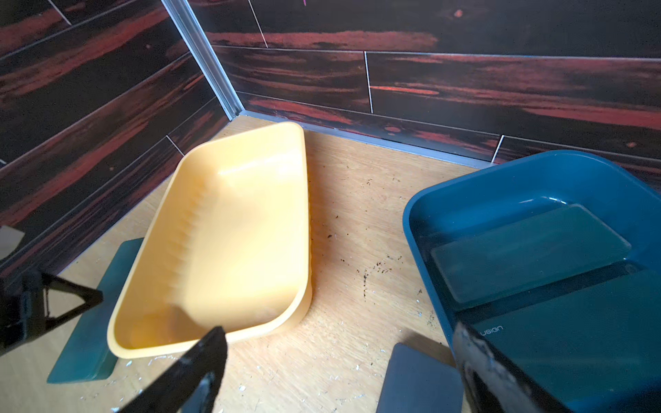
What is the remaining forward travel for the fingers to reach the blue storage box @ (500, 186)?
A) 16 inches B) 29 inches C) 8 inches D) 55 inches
C
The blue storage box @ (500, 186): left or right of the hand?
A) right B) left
A
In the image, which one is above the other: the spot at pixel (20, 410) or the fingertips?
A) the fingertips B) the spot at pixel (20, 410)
A
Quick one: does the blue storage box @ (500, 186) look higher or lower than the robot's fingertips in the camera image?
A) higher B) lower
A
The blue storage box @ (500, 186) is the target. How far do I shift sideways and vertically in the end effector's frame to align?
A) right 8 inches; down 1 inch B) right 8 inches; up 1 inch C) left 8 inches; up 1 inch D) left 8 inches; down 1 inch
A
